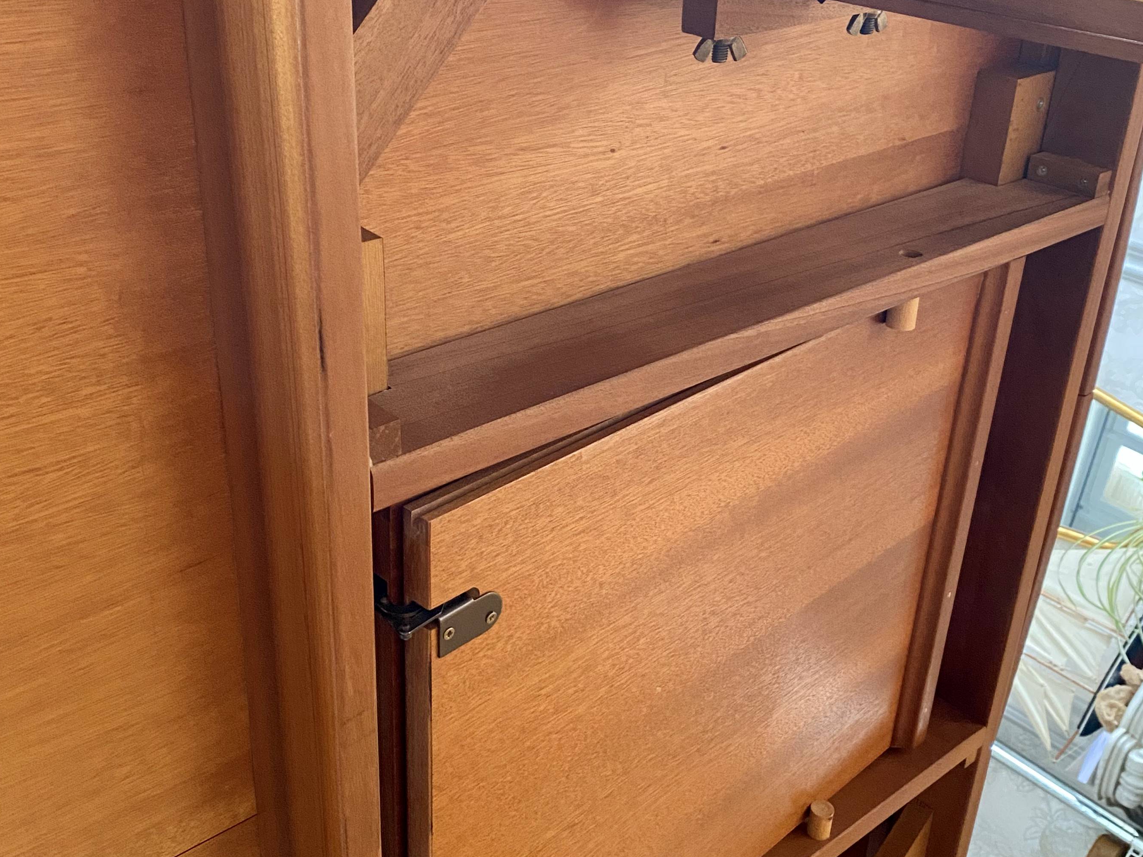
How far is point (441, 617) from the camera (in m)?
0.626
